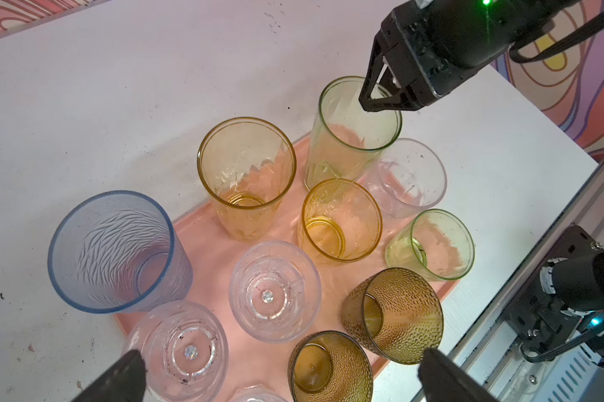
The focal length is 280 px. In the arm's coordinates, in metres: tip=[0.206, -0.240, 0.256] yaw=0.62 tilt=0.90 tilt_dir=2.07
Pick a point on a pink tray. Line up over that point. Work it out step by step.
Pink tray: pixel (252, 366)
Going straight down, the gripper lands at: (248, 350)
Error right in the image: about 0.005 m
Error up in the image: about -0.015 m
Image right, in the arm's axes = (cos(yaw), sin(yaw)) = (cos(0.62), sin(0.62)) = (0.814, 0.581)
Image up, in the arm's axes = (-sin(yaw), cos(yaw)) = (-0.581, 0.814)
Move = error right * image right + error up * image up = 0.005 * (0.814, 0.581) + (-0.015) * (-0.581, 0.814) = (0.013, -0.009) m
Goal = tip + move = (0.206, -0.240) + (0.013, -0.009) = (0.219, -0.249) m
Length of the move = sqrt(0.013^2 + (-0.009)^2) = 0.016 m
Lined up to begin with (within 0.02 m)? 0.016 < 0.02, so yes
